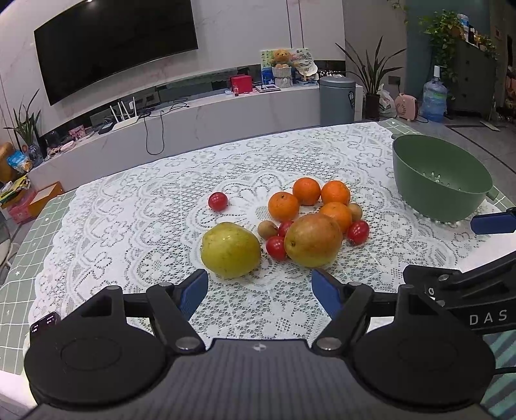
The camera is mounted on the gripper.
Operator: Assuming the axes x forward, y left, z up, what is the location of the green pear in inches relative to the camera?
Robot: 10.2, 1.3, -1.5
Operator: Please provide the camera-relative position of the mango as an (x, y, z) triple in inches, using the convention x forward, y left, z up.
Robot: 9.9, -2.3, -1.0
